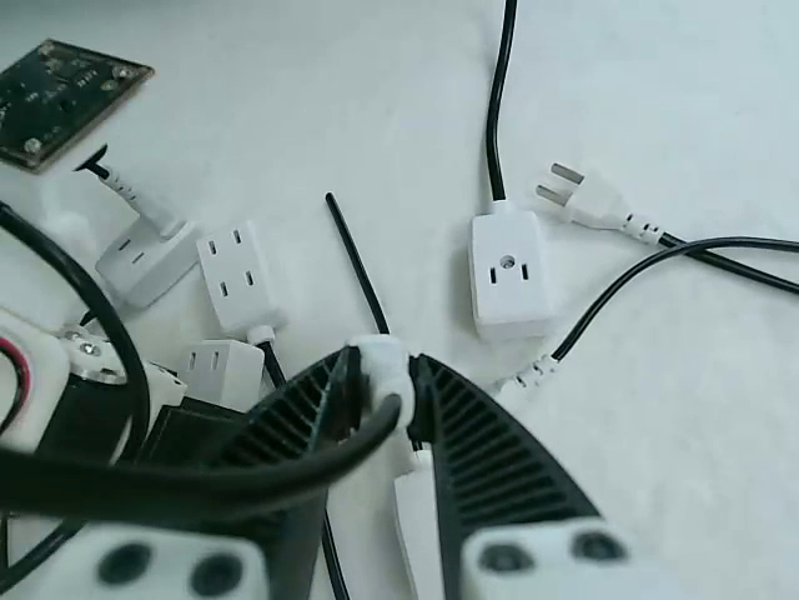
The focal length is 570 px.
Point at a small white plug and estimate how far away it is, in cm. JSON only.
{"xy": [589, 200], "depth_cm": 21.7}
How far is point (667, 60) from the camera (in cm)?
25.2
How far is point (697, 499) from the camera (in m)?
0.18
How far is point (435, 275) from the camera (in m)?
0.24
